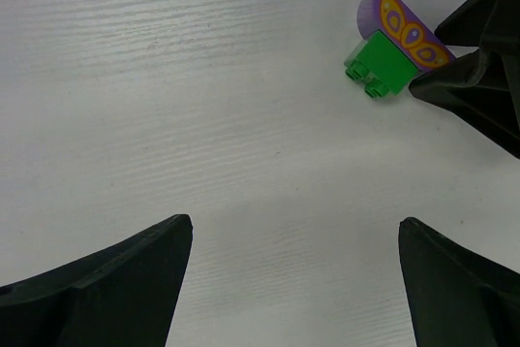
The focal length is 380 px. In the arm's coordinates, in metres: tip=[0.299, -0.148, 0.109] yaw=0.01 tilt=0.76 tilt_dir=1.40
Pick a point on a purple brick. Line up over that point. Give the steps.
Purple brick: at (383, 13)
Spot straight below the gripper: (273, 187)
Offset right in the image ≈ 0.056 m
Offset up in the image ≈ 0.098 m
Image right, in the arm's axes = (cos(yaw), sin(yaw)) = (cos(0.01), sin(0.01)) = (1.000, 0.010)
Image up, in the arm's axes = (-sin(yaw), cos(yaw)) = (-0.010, 1.000)
Move = offset right × image right + offset up × image up = 0.056 × (1.000, 0.010) + 0.098 × (-0.010, 1.000) = (0.055, 0.099) m
Goal = tip + move = (0.299, -0.148) + (0.055, 0.099) = (0.354, -0.049) m
Length of the move = √(0.055² + 0.099²) = 0.113 m
Lined up before moving (within 0.02 m)? 0.113 ≥ 0.02, so no
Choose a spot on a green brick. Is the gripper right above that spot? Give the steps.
Green brick: at (378, 64)
Spot straight below the gripper: (273, 187)
Offset right in the image ≈ 0.054 m
Offset up in the image ≈ 0.071 m
Image right, in the arm's axes = (cos(yaw), sin(yaw)) = (cos(0.01), sin(0.01)) = (1.000, 0.010)
Image up, in the arm's axes = (-sin(yaw), cos(yaw)) = (-0.010, 1.000)
Move = offset right × image right + offset up × image up = 0.054 × (1.000, 0.010) + 0.071 × (-0.010, 1.000) = (0.053, 0.072) m
Goal = tip + move = (0.299, -0.148) + (0.053, 0.072) = (0.352, -0.076) m
Length of the move = √(0.053² + 0.072²) = 0.089 m
Lined up (within 0.02 m)? 0.089 ≥ 0.02, so no
